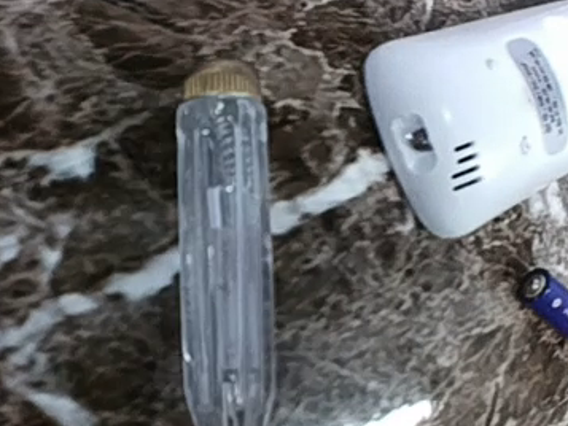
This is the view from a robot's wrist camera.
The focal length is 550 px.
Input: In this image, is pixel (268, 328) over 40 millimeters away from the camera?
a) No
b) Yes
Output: b
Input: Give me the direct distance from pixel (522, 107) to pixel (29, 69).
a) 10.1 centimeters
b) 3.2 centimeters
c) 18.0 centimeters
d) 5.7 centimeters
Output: a
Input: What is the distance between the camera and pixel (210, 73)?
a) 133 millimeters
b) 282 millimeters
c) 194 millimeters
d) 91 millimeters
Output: d
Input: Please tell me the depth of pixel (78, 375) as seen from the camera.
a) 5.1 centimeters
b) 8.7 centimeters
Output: b
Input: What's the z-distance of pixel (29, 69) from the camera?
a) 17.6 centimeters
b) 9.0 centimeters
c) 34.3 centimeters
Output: b
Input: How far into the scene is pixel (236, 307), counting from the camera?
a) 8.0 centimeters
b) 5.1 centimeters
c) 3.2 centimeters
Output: a
